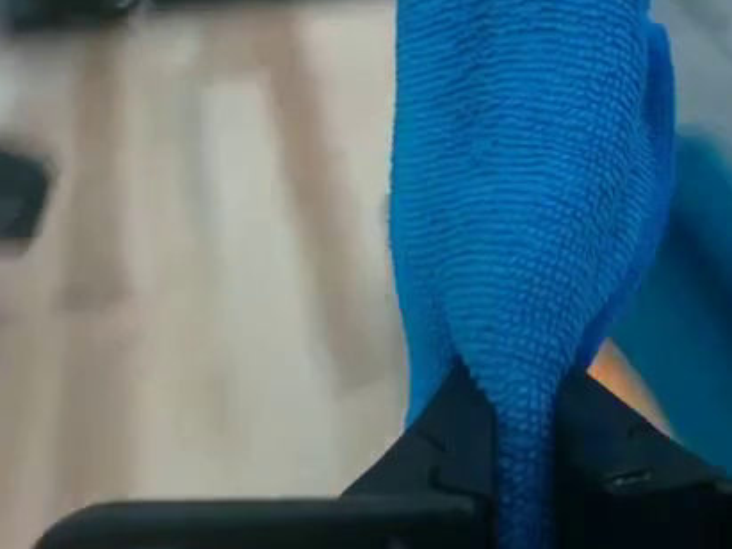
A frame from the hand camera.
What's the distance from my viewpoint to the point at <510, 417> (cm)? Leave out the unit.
8.1

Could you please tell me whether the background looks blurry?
Yes, it's blurry.

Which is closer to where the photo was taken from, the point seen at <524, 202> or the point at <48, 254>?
point seen at <524, 202>

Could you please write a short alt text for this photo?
Gripper holding a blue cloth

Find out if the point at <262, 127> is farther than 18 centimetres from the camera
Yep

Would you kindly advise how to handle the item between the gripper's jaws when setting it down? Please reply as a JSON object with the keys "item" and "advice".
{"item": "blue ribbed cloth", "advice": "Keep a steady grip while moving it, lower it until it rests on the surface, then open the jaws slowly so the fabric doesn't snag."}

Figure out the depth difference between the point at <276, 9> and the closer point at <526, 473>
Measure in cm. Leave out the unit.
37.9

